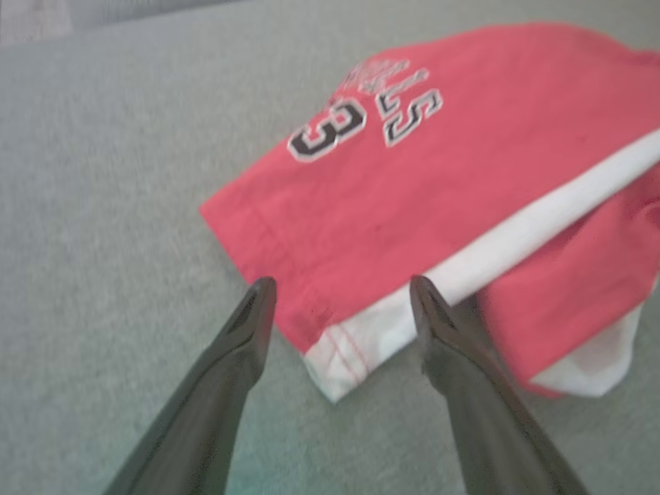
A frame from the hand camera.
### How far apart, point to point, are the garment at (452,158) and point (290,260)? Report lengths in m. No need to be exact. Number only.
0.07

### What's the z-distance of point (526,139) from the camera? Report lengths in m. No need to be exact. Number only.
0.11

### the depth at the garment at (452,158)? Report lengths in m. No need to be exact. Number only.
0.12

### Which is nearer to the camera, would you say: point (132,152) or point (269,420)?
point (269,420)

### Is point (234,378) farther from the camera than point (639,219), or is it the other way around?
point (639,219)

